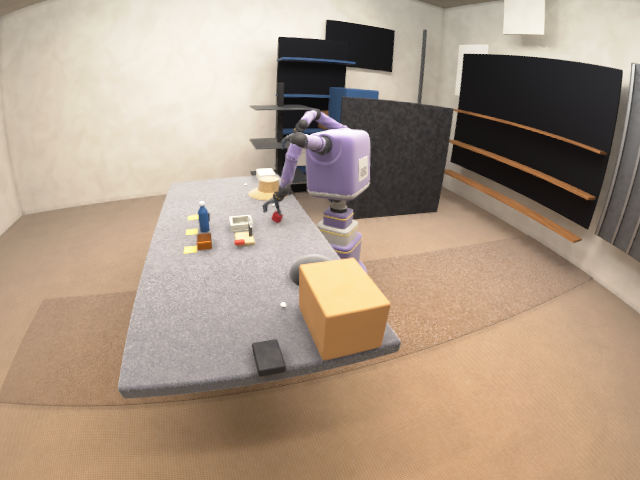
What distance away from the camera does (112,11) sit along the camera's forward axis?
120.64 inches

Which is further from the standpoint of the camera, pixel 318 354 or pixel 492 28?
pixel 492 28

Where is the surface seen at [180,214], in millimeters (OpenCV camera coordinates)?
(-938, -171, 2015)

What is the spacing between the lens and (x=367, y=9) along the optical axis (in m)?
4.219

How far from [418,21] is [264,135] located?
340.3 centimetres

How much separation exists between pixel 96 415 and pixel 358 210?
3.461 meters

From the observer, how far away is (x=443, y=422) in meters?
1.532

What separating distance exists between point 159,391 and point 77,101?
4768 millimetres

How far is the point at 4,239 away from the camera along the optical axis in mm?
3037

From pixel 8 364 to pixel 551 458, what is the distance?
367.1cm

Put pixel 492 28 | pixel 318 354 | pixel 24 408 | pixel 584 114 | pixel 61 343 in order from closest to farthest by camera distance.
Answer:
pixel 318 354, pixel 24 408, pixel 61 343, pixel 584 114, pixel 492 28

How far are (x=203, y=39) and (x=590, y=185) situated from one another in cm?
526.2

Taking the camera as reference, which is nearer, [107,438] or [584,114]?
[107,438]

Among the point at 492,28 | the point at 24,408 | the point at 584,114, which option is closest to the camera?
the point at 24,408

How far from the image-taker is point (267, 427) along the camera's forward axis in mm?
1503

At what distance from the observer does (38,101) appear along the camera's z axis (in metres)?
3.196

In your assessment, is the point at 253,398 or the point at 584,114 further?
the point at 584,114

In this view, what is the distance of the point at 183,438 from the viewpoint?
1.368 m

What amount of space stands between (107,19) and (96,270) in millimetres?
3569

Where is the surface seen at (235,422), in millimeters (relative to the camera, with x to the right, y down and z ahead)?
(-460, 993, 1510)

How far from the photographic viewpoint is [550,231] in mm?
3509

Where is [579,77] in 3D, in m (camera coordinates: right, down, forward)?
(2.849, -1.784, 2.381)

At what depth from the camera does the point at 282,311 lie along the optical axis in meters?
1.223
